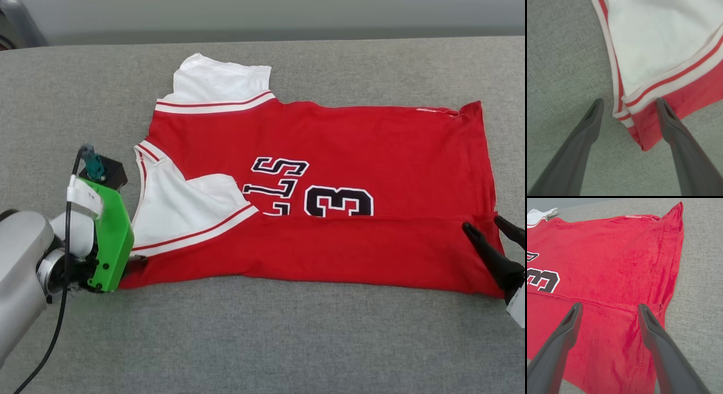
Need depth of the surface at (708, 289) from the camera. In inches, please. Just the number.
6.0
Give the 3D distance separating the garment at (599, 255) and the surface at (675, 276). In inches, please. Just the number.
4.2
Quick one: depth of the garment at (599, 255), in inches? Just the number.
7.8
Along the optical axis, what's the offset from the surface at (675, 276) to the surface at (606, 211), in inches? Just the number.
4.3
